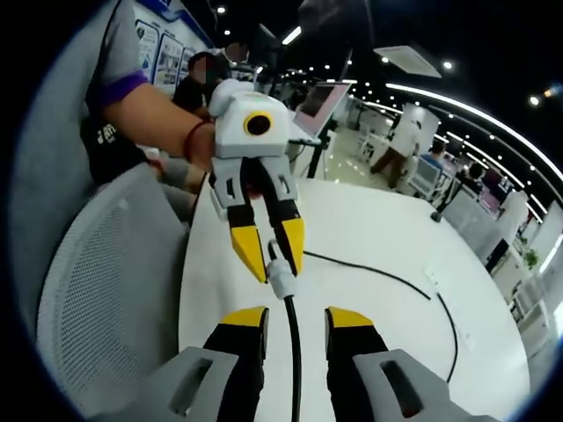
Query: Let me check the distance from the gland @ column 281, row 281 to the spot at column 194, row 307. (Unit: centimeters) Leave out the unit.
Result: 18.5
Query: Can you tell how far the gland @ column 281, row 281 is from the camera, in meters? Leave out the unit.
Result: 0.139
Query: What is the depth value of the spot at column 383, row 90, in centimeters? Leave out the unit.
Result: 439.9
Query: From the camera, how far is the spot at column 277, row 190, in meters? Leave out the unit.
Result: 0.184
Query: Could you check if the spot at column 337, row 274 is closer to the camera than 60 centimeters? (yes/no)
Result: yes
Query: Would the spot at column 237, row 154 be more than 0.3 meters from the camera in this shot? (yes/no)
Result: no
